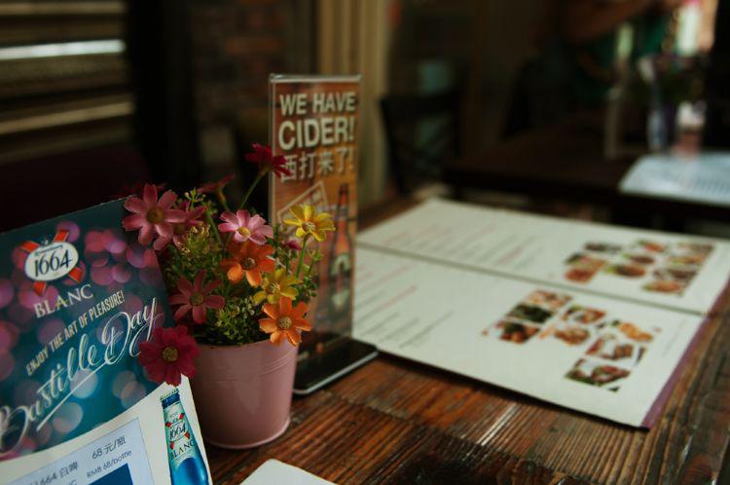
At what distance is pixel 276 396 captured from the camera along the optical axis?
65 cm

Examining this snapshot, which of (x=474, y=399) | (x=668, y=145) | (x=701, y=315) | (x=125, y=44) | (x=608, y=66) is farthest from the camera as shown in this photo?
(x=608, y=66)

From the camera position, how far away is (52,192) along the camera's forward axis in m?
1.09

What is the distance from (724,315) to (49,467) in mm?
872

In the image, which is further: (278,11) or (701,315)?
(278,11)

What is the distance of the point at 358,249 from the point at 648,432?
612mm

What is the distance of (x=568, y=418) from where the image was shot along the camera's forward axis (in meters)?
0.72

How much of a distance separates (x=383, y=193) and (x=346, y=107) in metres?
2.86

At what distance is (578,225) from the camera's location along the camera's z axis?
134 cm

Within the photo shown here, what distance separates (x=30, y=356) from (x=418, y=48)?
3837mm

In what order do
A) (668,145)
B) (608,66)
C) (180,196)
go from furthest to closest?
(608,66) > (668,145) > (180,196)

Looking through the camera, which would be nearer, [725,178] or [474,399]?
[474,399]

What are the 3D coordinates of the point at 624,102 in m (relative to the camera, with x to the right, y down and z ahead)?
(0.73, -0.39, 1.94)

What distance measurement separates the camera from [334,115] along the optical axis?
0.74 meters

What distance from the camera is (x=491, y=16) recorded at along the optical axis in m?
3.95

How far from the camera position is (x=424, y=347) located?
0.85 meters

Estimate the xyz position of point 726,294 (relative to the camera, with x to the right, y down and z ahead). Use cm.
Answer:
(54, 8, 104)

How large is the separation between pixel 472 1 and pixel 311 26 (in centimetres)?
134

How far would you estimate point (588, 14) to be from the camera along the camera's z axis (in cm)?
278

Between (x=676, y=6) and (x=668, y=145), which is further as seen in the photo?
(x=676, y=6)

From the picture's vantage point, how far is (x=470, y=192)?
3.14m

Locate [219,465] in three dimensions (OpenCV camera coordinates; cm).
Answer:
(-13, 20, 63)

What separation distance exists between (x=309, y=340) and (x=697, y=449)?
410mm
